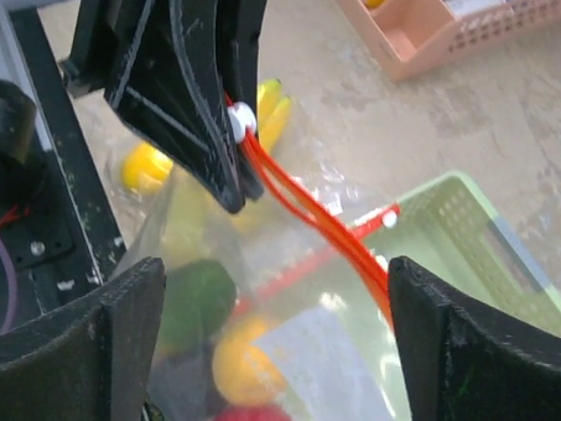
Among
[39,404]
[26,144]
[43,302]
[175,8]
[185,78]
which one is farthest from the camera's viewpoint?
[43,302]

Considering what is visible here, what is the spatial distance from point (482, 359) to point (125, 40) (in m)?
0.18

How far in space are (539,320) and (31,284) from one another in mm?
512

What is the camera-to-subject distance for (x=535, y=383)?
63 mm

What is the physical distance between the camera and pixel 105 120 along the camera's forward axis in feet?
1.92

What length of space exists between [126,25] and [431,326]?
15.8cm

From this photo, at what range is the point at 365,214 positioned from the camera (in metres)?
0.46

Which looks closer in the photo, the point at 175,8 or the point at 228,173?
the point at 175,8

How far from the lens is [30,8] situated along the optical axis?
0.64 metres

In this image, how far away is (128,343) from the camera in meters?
0.11

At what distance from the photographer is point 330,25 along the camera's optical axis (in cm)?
67.2

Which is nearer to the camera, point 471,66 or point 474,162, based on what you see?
point 474,162

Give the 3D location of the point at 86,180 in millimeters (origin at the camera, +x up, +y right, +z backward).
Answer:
(35, -222, -553)

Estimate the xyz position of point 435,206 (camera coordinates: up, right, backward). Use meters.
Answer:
(0.005, 0.173, -0.544)

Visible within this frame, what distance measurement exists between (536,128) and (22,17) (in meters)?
0.69

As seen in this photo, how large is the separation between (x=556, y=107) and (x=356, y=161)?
0.30 m

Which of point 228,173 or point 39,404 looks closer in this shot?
point 39,404

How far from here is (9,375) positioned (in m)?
0.06

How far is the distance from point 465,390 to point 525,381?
0.92 inches

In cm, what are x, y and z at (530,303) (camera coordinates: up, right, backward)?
(-9.3, 24.8, -47.9)

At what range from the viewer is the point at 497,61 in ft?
2.21

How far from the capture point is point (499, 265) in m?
0.50

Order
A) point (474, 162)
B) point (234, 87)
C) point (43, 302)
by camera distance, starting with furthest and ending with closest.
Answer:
point (474, 162)
point (43, 302)
point (234, 87)
